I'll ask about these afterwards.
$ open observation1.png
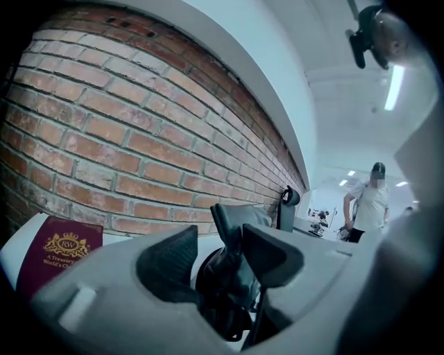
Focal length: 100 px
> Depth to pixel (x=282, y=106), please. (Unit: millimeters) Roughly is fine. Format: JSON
{"estimate_mm": 407}
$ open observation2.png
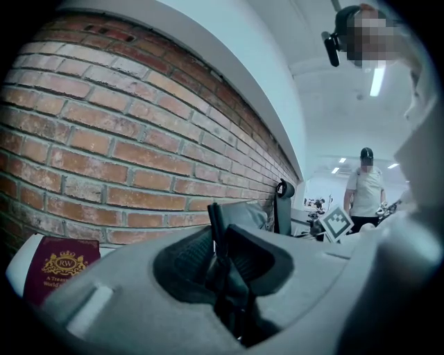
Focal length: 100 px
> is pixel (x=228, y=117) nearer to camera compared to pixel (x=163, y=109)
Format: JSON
{"estimate": false}
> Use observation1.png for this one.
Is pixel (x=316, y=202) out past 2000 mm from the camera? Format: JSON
{"estimate": true}
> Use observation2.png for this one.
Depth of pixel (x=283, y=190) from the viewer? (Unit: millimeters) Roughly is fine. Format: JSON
{"estimate_mm": 800}
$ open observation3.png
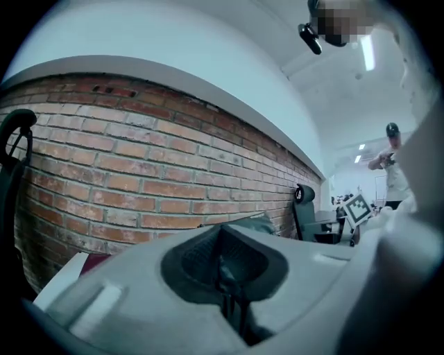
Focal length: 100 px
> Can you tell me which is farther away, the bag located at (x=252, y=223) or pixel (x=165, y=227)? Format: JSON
{"estimate": "pixel (x=165, y=227)"}
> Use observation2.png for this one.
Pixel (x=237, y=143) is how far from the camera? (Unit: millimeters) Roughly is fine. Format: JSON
{"estimate_mm": 488}
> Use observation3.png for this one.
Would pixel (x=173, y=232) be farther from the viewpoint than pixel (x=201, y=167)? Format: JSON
{"estimate": false}
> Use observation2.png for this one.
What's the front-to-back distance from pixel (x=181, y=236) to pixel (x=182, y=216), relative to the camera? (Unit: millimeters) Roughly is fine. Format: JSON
{"estimate_mm": 250}
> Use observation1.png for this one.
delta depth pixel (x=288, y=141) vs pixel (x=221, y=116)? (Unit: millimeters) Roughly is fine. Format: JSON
{"estimate_mm": 304}
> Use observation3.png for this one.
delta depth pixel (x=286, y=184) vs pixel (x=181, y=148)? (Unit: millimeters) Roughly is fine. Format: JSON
{"estimate_mm": 412}
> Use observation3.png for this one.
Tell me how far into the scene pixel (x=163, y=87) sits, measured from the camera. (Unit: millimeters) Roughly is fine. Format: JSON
{"estimate_mm": 348}
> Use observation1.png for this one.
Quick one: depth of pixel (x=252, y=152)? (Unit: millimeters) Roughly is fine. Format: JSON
{"estimate_mm": 521}
